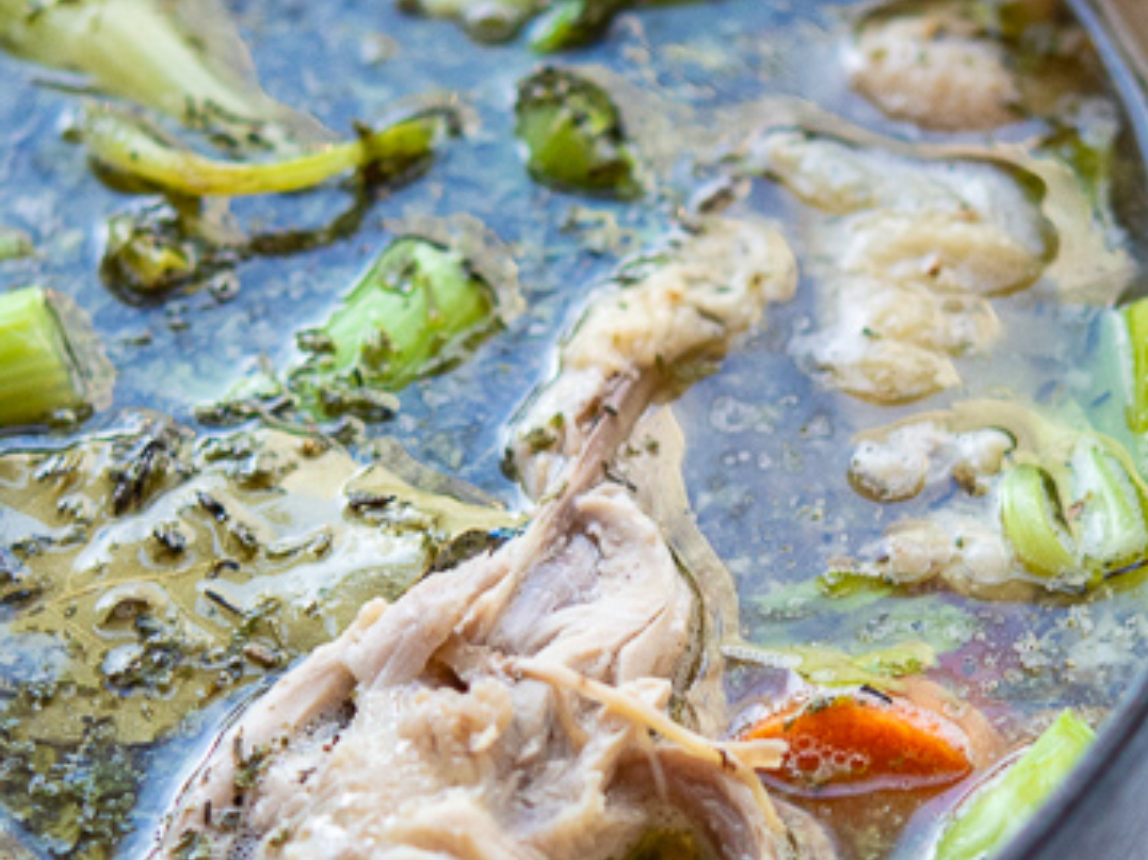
The orange carrot and the green vegetable piece located at <251, 177>: which one is nearer to the camera? Reply in plain English. Answer: The nearer to the camera, of the orange carrot and the green vegetable piece located at <251, 177>, is the orange carrot.
Give me the depth of the cooked chicken meat located at <516, 736>. Reply in plain English. Answer: The cooked chicken meat located at <516, 736> lies at roughly 45.7 cm from the camera.
Judging from the image, how far is the orange carrot located at <864, 743> from the green vegetable piece located at <251, 177>? Reply in plain English. Answer: As the crow flies, the orange carrot located at <864, 743> to the green vegetable piece located at <251, 177> is 16.1 cm.
What is the real-world size of the green vegetable piece located at <251, 177> at its longest? Reply in plain English. Answer: The maximum extent of the green vegetable piece located at <251, 177> is roughly 6.1 cm.
